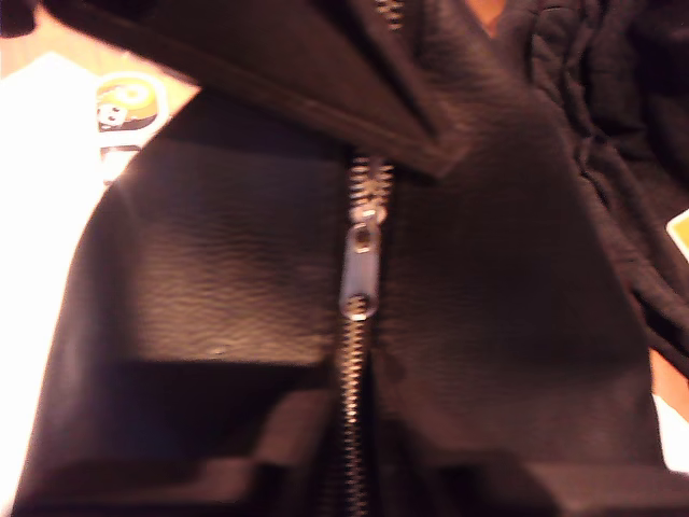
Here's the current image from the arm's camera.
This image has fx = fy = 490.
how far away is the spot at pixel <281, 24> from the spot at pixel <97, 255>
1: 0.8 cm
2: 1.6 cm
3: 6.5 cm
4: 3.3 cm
3: 6.5 cm
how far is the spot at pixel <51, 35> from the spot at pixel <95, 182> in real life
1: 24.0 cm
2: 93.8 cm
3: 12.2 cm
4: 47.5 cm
3: 12.2 cm
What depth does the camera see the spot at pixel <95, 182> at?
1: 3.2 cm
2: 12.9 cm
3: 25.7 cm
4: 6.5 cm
3: 25.7 cm
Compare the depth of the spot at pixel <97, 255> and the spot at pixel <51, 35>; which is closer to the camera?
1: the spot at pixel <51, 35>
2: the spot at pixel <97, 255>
2: the spot at pixel <97, 255>
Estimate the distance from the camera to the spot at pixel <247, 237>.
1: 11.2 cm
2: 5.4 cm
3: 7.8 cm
1: 11.2 cm
